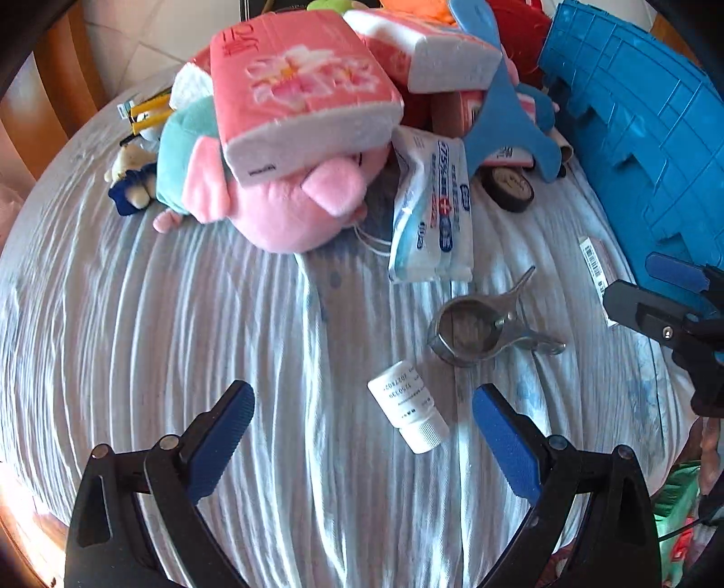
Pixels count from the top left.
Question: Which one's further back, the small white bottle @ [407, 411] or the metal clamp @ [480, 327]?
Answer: metal clamp

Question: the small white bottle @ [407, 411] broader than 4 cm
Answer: nope

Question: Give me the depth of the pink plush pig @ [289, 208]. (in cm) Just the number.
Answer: 15

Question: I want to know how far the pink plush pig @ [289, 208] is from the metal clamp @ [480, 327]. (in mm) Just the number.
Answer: 148

